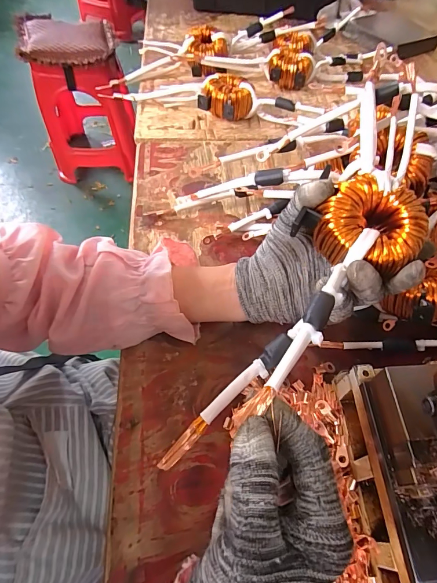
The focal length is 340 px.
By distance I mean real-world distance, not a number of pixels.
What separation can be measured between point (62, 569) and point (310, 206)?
380mm

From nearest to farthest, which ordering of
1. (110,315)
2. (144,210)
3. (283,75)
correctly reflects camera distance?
(110,315)
(144,210)
(283,75)

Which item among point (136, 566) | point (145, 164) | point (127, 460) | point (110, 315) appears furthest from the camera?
point (145, 164)

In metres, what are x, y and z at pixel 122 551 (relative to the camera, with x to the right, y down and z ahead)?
(-0.069, 0.194, 0.249)

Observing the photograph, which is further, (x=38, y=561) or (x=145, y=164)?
(x=145, y=164)

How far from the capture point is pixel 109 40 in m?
1.308

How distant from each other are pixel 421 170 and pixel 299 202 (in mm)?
152

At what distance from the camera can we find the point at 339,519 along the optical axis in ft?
0.493

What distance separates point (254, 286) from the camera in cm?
29.2

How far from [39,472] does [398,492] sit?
33.1 centimetres

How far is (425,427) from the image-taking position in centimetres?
20.2

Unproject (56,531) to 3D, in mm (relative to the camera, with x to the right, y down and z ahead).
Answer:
(-146, 224, 320)

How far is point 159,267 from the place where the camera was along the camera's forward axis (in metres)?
0.302

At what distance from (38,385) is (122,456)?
14.7 centimetres

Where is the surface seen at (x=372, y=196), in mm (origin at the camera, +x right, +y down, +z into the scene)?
(122, -73, 253)

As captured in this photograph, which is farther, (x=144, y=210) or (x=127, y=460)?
(x=144, y=210)

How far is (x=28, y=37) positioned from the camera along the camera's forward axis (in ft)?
4.297

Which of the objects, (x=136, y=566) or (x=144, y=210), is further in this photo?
(x=144, y=210)

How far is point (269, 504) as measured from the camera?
5.62 inches

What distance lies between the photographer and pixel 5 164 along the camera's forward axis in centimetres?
161.8

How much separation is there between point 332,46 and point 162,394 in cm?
84.0

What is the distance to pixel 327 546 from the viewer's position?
14.3 centimetres

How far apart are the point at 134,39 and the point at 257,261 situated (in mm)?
2512
